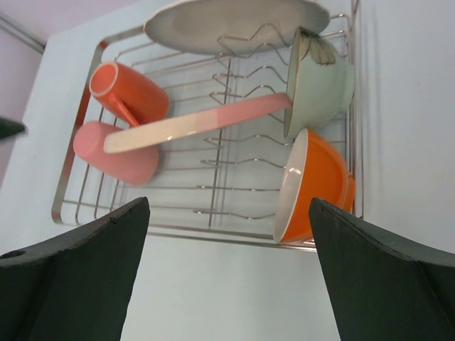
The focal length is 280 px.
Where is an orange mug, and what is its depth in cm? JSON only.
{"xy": [124, 90], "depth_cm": 38.6}
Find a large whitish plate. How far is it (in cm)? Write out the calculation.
Pixel: (190, 25)
Edges: (143, 27), (325, 27)
Span in the image = 325 − 143 = 182 px
True span ≈ 19.4 cm
Depth = focal length × true span ÷ span in the image = 280 × 19.4 ÷ 182 = 29.8 cm
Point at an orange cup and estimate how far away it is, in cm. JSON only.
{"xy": [316, 173], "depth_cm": 23.9}
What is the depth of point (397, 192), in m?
0.315
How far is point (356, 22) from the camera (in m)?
0.396
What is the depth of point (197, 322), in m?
0.380
